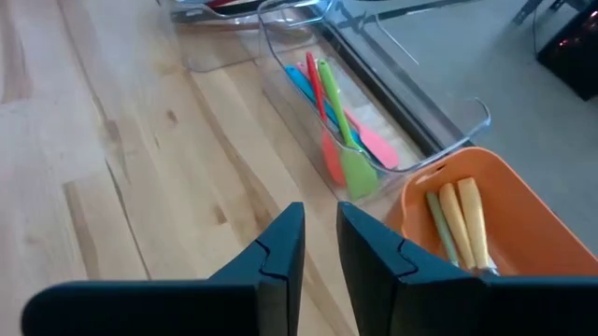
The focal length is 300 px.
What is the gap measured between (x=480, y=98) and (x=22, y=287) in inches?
86.87

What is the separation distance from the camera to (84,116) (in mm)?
349

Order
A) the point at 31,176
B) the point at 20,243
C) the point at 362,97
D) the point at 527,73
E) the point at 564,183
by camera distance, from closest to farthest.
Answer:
the point at 20,243, the point at 31,176, the point at 362,97, the point at 564,183, the point at 527,73

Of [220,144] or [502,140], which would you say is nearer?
[220,144]

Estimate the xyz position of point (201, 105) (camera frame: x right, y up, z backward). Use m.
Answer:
(-0.122, 0.076, -0.388)

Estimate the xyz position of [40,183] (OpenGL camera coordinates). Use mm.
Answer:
(-257, -18, -301)

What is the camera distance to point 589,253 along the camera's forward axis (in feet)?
0.92

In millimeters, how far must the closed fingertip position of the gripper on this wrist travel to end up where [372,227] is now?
27

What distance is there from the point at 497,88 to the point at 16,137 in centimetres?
236.1

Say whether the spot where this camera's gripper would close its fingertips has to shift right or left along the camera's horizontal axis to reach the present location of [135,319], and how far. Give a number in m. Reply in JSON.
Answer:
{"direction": "left", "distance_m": 0.029}

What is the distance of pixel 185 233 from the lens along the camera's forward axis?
30.3 centimetres

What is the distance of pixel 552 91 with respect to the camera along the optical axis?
2.06 metres

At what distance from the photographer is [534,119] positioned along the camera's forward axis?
1871 mm

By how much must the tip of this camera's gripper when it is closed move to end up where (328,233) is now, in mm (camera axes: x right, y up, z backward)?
(24, -56, -222)

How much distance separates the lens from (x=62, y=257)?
27.2 centimetres

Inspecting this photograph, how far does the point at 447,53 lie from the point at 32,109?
2.30 metres

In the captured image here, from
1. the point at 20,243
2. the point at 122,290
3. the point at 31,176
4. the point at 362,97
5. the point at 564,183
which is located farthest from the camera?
the point at 564,183

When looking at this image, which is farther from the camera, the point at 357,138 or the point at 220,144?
the point at 357,138

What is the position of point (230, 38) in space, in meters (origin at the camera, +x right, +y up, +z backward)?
(-0.102, 0.194, -0.462)

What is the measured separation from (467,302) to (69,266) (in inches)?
12.97

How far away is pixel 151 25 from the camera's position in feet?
1.46

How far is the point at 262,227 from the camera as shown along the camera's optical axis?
1.054 ft

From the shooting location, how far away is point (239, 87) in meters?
0.42

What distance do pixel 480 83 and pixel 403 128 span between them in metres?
1.93

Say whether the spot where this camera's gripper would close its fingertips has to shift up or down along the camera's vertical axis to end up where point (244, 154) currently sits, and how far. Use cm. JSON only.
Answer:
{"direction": "up", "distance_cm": 3.2}

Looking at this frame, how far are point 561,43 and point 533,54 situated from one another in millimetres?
176

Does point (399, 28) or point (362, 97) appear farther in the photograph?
point (399, 28)
